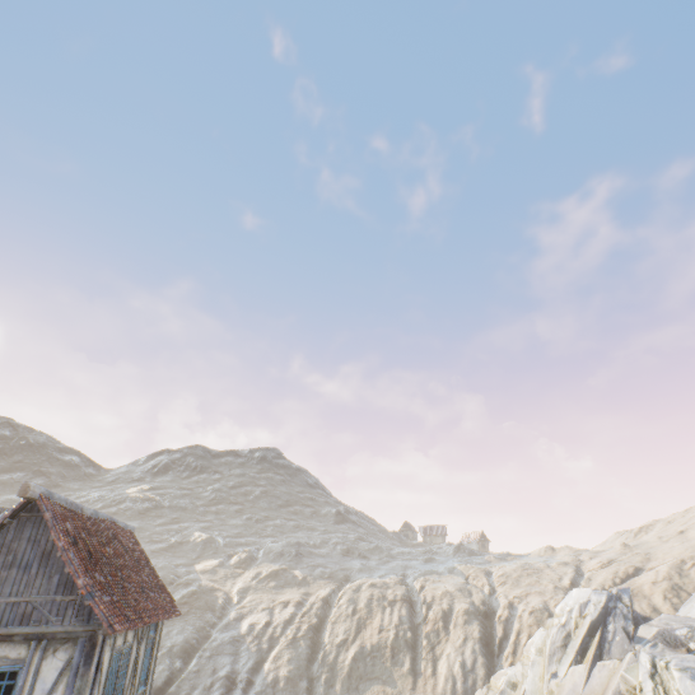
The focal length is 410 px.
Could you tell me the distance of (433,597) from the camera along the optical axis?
42720mm

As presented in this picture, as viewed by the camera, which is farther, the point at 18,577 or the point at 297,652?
the point at 297,652

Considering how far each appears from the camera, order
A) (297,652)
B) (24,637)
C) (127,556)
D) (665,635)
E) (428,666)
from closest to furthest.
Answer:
(24,637), (127,556), (665,635), (428,666), (297,652)

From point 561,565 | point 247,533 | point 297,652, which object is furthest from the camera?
point 247,533

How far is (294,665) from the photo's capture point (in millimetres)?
33220

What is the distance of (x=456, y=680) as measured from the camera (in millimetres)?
30077

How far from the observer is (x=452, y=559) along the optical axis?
6774cm

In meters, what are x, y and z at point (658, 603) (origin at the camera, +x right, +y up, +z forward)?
(26.32, -21.77, 31.79)

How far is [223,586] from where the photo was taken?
4962 cm

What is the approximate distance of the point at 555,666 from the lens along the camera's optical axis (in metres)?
24.2

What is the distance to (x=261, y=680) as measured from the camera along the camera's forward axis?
103ft

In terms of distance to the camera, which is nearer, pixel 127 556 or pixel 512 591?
pixel 127 556

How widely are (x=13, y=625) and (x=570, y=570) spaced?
5466cm

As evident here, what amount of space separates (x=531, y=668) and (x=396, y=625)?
15.0 metres

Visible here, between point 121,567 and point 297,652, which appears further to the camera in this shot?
point 297,652

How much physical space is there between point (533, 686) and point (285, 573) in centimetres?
3583

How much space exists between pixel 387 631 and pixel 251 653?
12.5 m

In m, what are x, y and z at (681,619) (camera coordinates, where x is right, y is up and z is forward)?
(19.03, -15.53, 21.30)

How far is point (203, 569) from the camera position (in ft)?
178

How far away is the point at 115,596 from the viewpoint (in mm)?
10268

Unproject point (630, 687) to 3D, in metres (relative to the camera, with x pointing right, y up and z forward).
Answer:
(14.51, -17.48, 19.09)

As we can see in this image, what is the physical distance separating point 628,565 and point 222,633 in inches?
1676

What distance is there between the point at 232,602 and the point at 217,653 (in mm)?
11431
